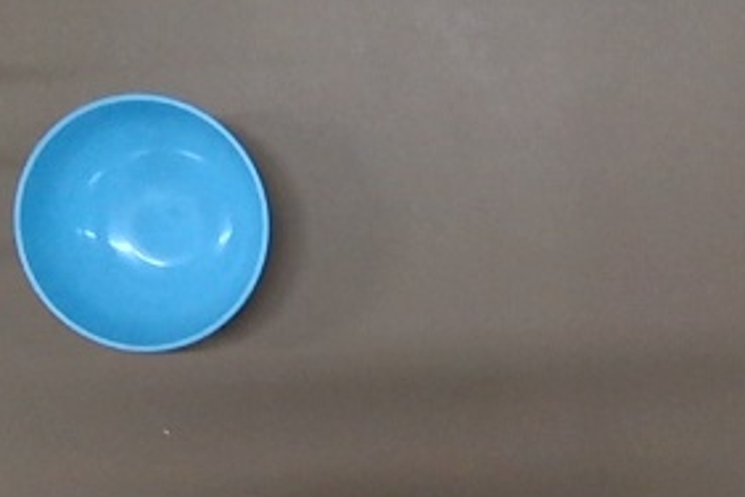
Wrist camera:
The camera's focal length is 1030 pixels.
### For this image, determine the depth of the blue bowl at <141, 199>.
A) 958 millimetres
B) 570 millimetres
B

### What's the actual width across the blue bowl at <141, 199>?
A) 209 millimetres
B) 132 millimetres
B

